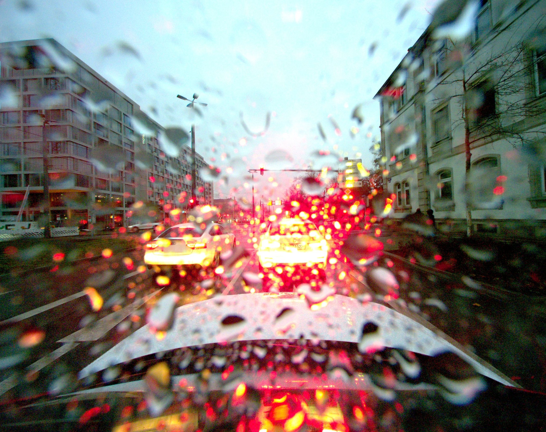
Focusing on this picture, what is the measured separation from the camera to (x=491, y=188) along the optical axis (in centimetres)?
902

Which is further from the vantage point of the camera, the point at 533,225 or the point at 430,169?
the point at 430,169

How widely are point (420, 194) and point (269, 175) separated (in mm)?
57398

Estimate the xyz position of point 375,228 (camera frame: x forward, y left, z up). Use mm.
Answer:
(15706, -7545, -1061)

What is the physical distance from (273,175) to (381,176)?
180ft

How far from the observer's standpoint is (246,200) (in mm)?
44989

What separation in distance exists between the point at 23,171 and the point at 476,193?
2637 inches

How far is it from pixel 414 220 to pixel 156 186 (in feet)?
229

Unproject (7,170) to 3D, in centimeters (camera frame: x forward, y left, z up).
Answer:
(4034, 5312, 857)

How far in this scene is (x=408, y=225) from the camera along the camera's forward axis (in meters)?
15.3

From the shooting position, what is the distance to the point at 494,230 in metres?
9.36

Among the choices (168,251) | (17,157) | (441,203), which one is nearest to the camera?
(168,251)

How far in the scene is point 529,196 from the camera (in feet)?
25.8

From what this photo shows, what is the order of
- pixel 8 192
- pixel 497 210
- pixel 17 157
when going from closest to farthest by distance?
pixel 497 210 < pixel 17 157 < pixel 8 192

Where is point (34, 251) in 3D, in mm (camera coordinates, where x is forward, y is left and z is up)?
(11400, 13512, -1995)

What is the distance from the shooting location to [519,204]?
8.21m

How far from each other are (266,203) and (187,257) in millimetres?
64506

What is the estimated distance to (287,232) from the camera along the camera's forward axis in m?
5.00

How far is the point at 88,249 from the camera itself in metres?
10.5

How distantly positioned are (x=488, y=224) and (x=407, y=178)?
6272 mm

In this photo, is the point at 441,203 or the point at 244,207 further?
the point at 244,207

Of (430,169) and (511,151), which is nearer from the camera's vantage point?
(511,151)

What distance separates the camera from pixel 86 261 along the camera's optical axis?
7.42m
